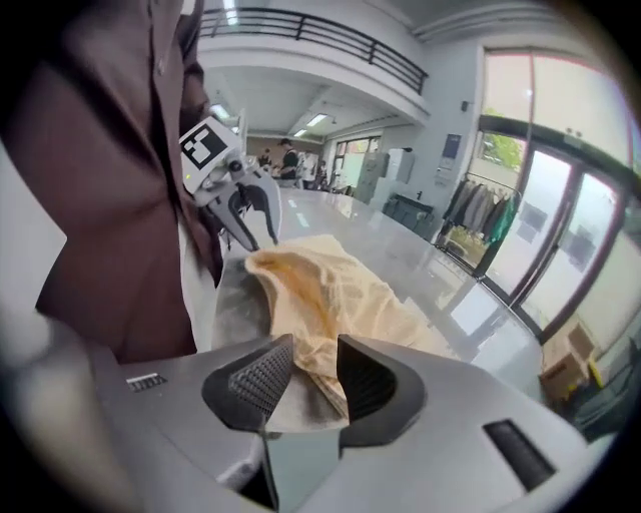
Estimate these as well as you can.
Estimate the distance between the camera and the spot at column 323, row 153. A rough figure will do. Answer in a sentence.

Along the camera's viewing axis, the spot at column 323, row 153 is 5.4 meters out.

Camera-wise, the spot at column 211, row 195 or the spot at column 446, row 234, which is closer? Answer in a sentence.

For the spot at column 211, row 195 versus the spot at column 446, row 234, closer to the camera is the spot at column 211, row 195.

Of the spot at column 347, row 236 and the spot at column 441, row 176, which has the smaller depth? Answer in a sentence.

From the camera's viewpoint, the closer of the spot at column 347, row 236 and the spot at column 441, row 176 is the spot at column 347, row 236.

closer one? the spot at column 443, row 234 / the spot at column 346, row 175
Answer in a sentence.

The spot at column 443, row 234 and the spot at column 346, row 175 differ in depth, and the closer of them is the spot at column 443, row 234.

Based on this photo, what's the distance between the spot at column 347, row 236 and the spot at column 323, row 153? A rough figure will do. Answer in a sentence.

The vector from the spot at column 347, row 236 to the spot at column 323, row 153 has a length of 6.5 meters.

